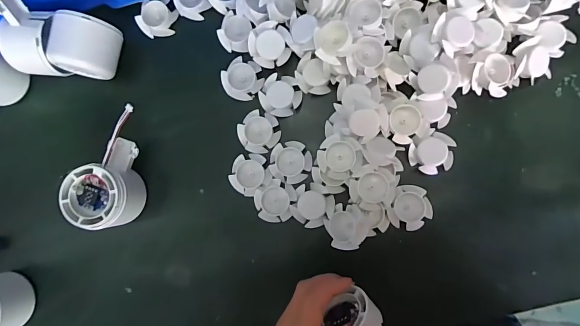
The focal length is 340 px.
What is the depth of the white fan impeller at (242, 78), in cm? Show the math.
Edges: (255, 63), (229, 96)
Real span ≈ 4.2 cm
Span in the image = √((255 − 229)² + (96 − 63)²) = 42 px
Distance from the camera = focal length × real span / span in the image = 340 × 4.2 / 42 = 34.0 cm
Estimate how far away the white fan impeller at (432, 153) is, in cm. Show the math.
Edges: (409, 146), (456, 145)
Real span ≈ 4.4 cm
Span in the image = √((456 − 409)² + (146 − 145)²) = 47 px
Distance from the camera = focal length × real span / span in the image = 340 × 4.4 / 47 = 31.8 cm
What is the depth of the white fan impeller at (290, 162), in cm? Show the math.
Edges: (268, 166), (312, 166)
Real span ≈ 4.3 cm
Span in the image = 312 − 268 = 44 px
Distance from the camera = focal length × real span / span in the image = 340 × 4.3 / 44 = 33.2 cm
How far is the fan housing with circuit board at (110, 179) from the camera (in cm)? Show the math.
Edges: (133, 110), (58, 200)
Real span ≈ 11.1 cm
Span in the image = √((133 − 58)² + (200 − 110)²) = 117 px
Distance from the camera = focal length × real span / span in the image = 340 × 11.1 / 117 = 32.3 cm
